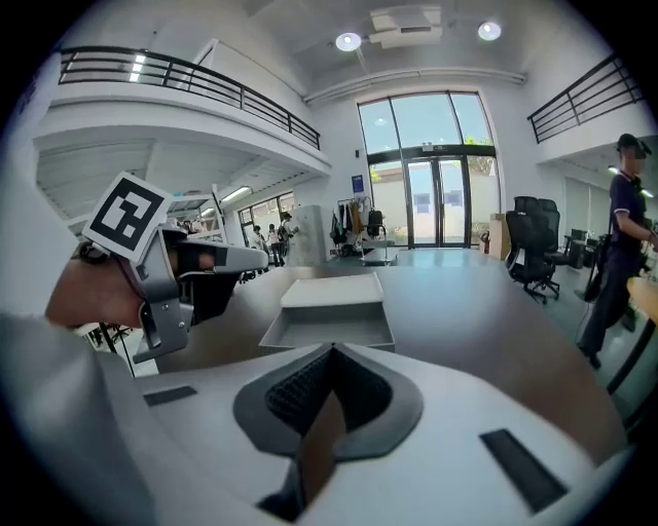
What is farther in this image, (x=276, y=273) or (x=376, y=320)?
(x=276, y=273)

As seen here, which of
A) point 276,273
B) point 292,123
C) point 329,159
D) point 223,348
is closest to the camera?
point 223,348

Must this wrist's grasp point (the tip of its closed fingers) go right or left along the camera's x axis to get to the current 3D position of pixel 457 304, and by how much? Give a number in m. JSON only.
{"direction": "right", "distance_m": 0.348}

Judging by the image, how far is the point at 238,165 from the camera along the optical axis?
2808 millimetres

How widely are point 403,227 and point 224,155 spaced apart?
4659 millimetres

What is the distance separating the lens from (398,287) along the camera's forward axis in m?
0.517

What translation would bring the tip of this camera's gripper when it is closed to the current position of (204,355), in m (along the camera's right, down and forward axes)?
(-0.332, 0.183, 0.196)

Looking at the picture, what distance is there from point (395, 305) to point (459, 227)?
467.6 cm

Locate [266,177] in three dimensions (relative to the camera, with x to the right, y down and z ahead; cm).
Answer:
(-194.7, -260.8, 397.5)

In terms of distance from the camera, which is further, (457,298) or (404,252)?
(404,252)

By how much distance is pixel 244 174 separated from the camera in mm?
2948

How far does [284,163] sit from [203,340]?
13.737 ft

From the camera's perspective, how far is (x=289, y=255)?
5100mm

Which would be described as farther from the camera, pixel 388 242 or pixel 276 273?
pixel 388 242

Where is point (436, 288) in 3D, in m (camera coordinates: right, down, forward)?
(0.339, 0.072, 0.455)

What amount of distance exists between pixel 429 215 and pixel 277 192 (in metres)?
4.987

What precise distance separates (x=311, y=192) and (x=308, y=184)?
0.272 metres

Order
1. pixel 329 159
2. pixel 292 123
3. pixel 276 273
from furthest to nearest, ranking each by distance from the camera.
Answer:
pixel 329 159, pixel 292 123, pixel 276 273

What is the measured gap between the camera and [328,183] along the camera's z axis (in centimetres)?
429.1

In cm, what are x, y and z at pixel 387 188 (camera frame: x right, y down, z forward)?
(152.4, -221.2, 401.3)

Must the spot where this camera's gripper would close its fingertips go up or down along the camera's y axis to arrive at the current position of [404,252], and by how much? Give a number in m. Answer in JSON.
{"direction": "up", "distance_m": 0.440}

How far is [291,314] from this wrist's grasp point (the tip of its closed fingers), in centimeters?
31.1

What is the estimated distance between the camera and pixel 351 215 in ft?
13.050

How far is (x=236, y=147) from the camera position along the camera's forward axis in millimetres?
1755

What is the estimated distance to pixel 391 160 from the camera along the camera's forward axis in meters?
3.677

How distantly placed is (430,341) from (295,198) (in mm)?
5430

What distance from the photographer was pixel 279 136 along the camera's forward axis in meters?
2.192
